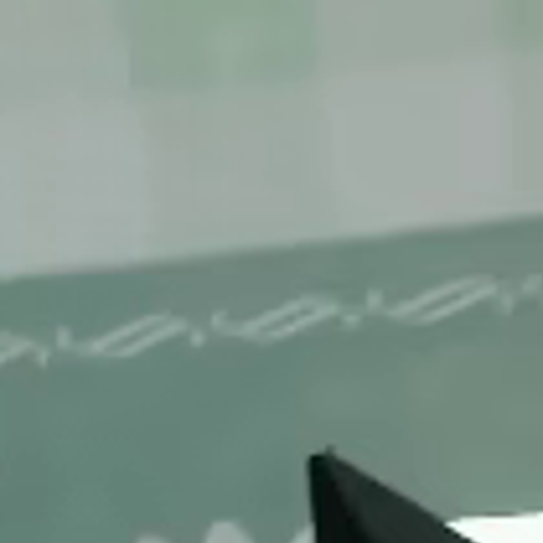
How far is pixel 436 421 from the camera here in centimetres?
29.2

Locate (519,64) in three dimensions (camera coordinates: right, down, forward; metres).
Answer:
(0.054, -0.046, 0.269)

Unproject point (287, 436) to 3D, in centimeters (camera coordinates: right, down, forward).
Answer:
(0.4, 4.0, 28.8)

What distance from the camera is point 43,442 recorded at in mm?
282

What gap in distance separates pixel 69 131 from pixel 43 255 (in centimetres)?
3.0

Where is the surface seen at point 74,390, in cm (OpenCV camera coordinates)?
(-4.6, 2.8, 27.8)

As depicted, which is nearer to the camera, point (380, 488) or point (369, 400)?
point (380, 488)

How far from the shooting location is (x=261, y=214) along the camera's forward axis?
10.65 inches

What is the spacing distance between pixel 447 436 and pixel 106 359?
3.34 inches

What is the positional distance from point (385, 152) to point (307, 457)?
77mm

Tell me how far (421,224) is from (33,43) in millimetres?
97

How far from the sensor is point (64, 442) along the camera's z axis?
282mm

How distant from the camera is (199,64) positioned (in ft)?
0.84

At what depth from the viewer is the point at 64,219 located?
10.40 inches

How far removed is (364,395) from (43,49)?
11.1cm

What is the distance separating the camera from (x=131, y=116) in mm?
259

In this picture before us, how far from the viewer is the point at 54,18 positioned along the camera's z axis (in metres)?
0.25

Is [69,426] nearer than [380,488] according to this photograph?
No

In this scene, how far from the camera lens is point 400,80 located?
26.6 cm

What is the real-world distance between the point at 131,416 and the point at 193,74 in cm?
8.3
